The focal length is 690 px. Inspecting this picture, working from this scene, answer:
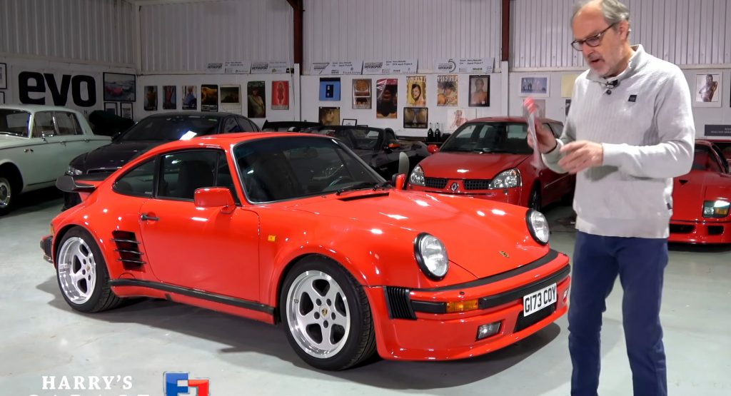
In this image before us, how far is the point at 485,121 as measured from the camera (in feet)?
27.4

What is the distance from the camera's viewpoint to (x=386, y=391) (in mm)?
3100

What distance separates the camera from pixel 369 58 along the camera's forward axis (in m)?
14.4

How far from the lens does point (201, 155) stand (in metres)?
4.02

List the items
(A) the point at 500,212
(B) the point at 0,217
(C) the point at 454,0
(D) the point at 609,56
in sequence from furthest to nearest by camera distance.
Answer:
(C) the point at 454,0 → (B) the point at 0,217 → (A) the point at 500,212 → (D) the point at 609,56

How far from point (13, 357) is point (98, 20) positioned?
531 inches

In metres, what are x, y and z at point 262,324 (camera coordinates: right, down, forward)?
(-0.62, 0.76, 4.14)

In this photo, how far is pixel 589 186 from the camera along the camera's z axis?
7.52 feet

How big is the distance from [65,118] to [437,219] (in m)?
7.57

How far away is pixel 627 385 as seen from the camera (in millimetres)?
3164

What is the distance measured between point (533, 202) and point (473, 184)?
0.83 metres

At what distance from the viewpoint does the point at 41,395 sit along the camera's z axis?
3139 mm

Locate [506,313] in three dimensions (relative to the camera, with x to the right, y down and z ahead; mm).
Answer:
(641, 526, 3139)

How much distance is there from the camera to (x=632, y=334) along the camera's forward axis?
2.25m

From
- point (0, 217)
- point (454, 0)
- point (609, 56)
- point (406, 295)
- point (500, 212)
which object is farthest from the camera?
point (454, 0)

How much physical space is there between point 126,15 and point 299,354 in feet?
48.9

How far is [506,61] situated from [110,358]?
10.7 meters

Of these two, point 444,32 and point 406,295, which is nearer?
point 406,295

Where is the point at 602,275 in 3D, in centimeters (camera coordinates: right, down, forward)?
(80, 26, 233)

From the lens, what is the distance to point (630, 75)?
222cm

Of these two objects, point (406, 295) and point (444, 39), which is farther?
point (444, 39)

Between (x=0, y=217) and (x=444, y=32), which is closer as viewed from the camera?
(x=0, y=217)

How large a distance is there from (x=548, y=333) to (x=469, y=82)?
1003 cm
